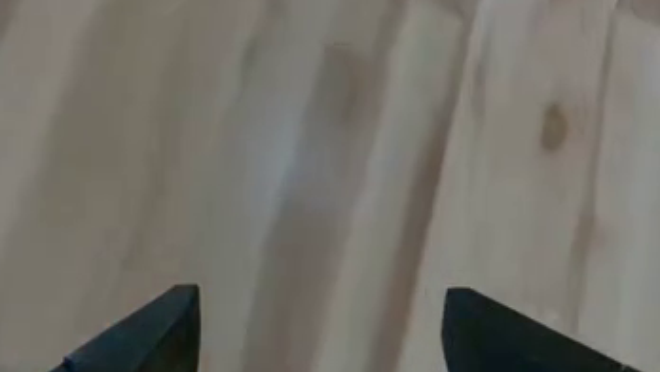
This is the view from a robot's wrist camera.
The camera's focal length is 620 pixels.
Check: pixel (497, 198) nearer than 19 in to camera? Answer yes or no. Yes
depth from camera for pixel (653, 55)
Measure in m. 0.427 m
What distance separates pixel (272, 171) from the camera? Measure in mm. 349 mm
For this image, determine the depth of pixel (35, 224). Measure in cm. 31.2 cm
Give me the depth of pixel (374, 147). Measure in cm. 36.6 cm
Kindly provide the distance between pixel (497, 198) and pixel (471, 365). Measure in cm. 29.2 cm
